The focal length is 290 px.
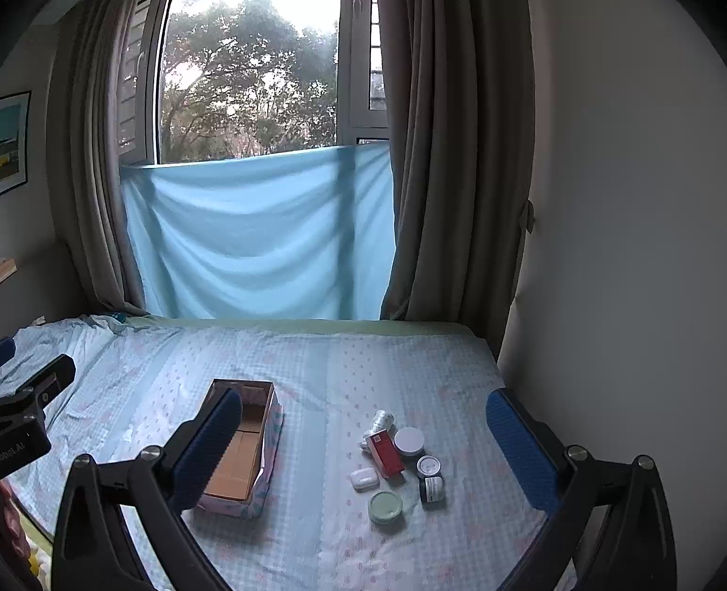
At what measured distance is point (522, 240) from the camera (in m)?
0.83

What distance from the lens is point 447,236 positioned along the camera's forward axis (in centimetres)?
88.1

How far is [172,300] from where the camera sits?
3.988 feet

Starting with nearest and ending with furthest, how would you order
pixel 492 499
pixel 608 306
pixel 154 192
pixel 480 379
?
pixel 492 499, pixel 608 306, pixel 480 379, pixel 154 192

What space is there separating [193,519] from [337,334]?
0.71 meters

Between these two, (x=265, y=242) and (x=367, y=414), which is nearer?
(x=367, y=414)

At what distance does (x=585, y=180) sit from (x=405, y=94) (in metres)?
0.55

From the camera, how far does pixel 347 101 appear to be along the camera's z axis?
846mm

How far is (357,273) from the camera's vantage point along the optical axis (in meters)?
1.18

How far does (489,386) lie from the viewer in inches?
29.37

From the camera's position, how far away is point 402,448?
21.29 inches

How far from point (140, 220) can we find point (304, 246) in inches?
31.84

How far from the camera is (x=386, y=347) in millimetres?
894

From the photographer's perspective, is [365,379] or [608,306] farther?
[365,379]

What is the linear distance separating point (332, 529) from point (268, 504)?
0.14m

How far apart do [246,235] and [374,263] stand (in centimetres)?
53.3

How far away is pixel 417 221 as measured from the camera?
0.86 meters

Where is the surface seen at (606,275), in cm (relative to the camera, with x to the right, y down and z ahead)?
(56.3, -5.4, 49.6)

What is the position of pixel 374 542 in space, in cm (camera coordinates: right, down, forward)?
(2.1, 45.7, 39.2)

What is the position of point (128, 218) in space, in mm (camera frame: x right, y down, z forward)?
(-1041, -359, 940)

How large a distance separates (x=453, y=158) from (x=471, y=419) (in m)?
0.71

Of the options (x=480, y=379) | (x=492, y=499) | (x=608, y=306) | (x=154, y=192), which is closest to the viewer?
(x=492, y=499)

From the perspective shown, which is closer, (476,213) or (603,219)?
(603,219)
